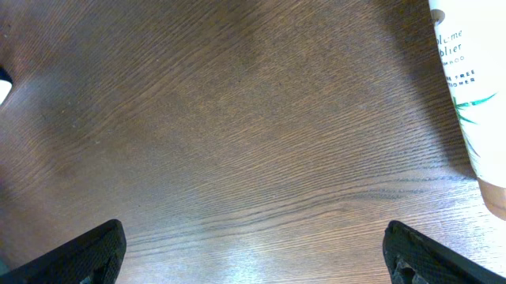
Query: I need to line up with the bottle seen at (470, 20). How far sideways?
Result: right: 102 millimeters
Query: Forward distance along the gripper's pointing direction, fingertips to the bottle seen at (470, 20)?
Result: 60 millimeters
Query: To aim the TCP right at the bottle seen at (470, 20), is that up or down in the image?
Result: up
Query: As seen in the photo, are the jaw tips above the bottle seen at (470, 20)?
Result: no
